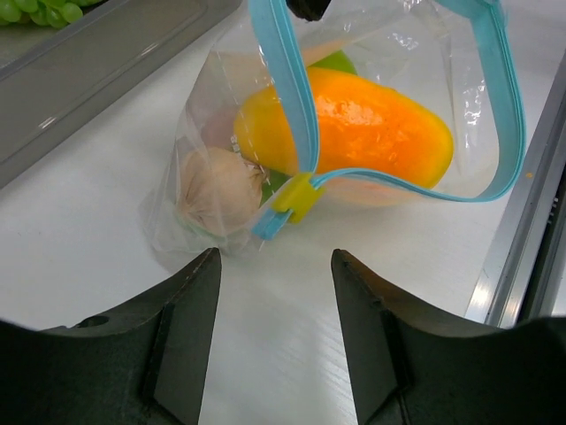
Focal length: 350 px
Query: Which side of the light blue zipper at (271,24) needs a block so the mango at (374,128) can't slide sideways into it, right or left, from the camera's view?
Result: right
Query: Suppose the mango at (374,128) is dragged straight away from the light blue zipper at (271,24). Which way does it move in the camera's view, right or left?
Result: right
